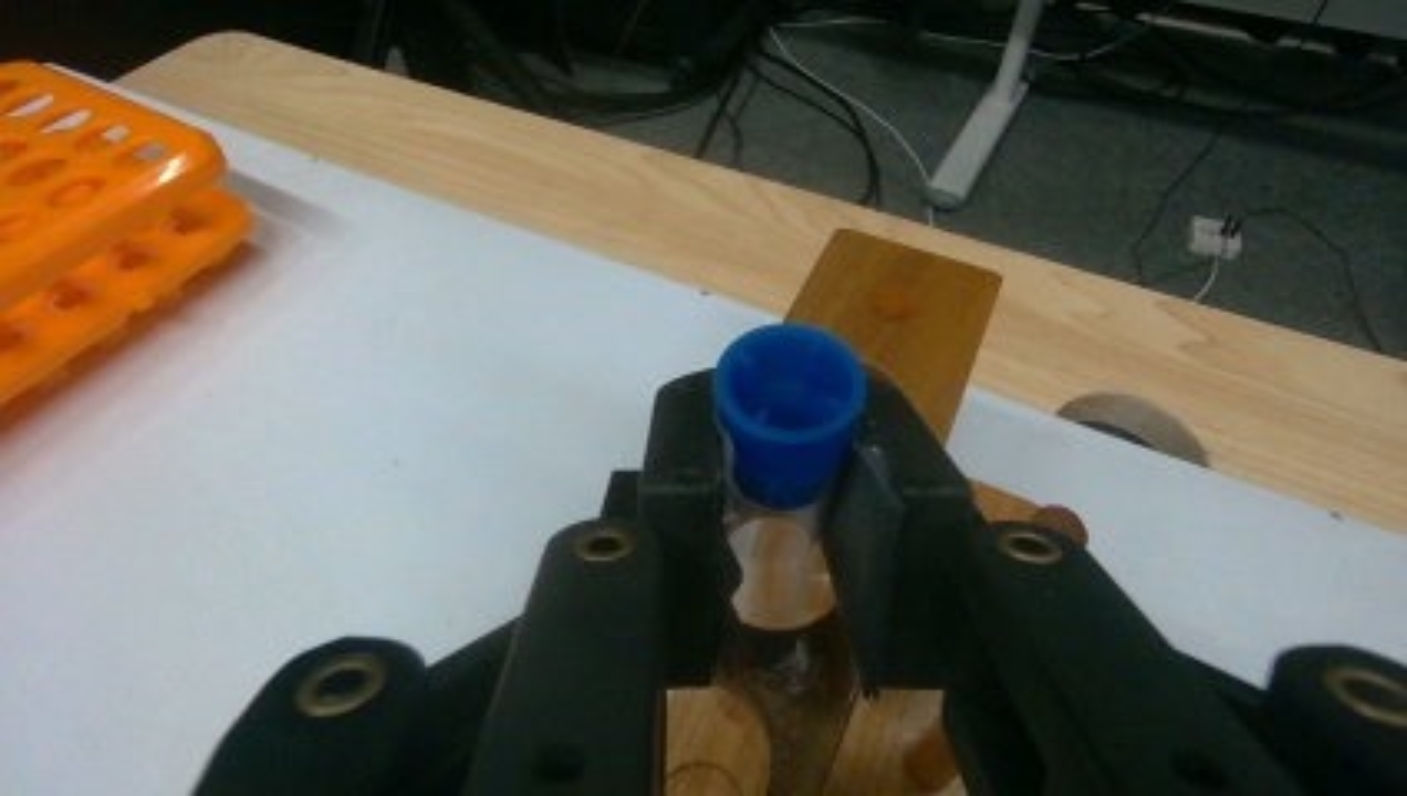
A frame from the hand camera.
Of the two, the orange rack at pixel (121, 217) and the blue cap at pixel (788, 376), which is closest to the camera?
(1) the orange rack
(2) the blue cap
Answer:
2
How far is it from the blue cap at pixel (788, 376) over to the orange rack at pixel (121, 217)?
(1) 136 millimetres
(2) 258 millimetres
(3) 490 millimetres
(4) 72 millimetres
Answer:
2
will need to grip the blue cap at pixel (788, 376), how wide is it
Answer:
13 millimetres
